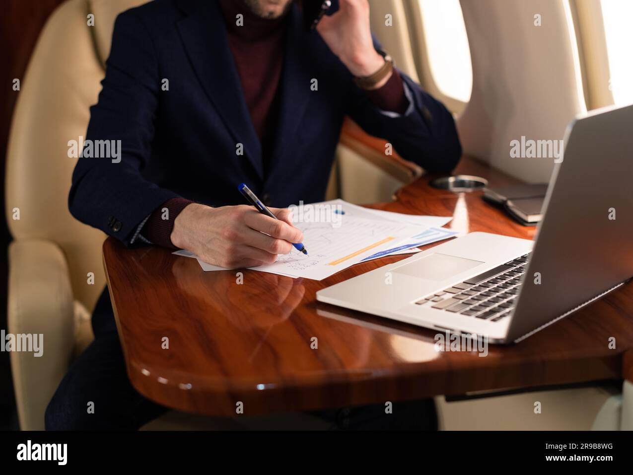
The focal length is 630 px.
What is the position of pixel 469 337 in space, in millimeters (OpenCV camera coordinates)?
(144, 94, 596)

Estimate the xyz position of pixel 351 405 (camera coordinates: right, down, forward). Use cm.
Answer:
(3, 15, 55)

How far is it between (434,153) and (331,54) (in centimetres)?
31

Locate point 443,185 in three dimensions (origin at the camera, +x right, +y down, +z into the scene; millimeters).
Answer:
(252, -103, 1259)

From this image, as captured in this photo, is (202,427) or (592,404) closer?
(592,404)

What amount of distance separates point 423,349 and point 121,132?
0.75 metres

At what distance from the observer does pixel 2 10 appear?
1.85 m

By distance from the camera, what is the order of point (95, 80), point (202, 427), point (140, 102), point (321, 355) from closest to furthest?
point (321, 355) → point (202, 427) → point (140, 102) → point (95, 80)

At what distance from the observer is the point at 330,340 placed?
24.1 inches

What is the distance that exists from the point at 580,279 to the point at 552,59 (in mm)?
681

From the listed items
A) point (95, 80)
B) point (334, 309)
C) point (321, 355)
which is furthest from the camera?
point (95, 80)

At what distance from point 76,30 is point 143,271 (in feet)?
2.62

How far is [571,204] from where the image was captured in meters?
0.58

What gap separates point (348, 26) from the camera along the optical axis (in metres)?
1.25

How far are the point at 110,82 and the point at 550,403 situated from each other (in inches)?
36.8

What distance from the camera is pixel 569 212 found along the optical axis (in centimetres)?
58

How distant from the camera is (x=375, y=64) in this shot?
127cm

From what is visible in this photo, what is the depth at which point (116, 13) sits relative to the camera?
4.57 ft

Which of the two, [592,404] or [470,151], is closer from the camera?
[592,404]

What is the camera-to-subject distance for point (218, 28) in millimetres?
1263

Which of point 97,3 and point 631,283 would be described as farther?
point 97,3

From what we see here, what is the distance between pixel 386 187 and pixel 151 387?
1.10m

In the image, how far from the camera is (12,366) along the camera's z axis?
1097 millimetres
